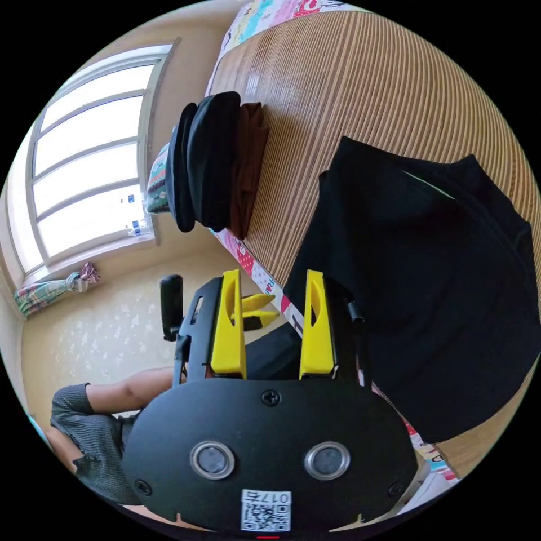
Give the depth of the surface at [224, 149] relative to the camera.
Estimated at 8.5 in.

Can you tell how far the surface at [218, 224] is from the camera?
The surface at [218, 224] sits about 13.0 in away.

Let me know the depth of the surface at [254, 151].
The camera is 9.1 in from the surface at [254, 151].

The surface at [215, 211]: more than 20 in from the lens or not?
No

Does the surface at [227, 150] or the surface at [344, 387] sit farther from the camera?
The surface at [227, 150] is deeper.

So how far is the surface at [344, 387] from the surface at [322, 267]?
I'd say 6.4 in.

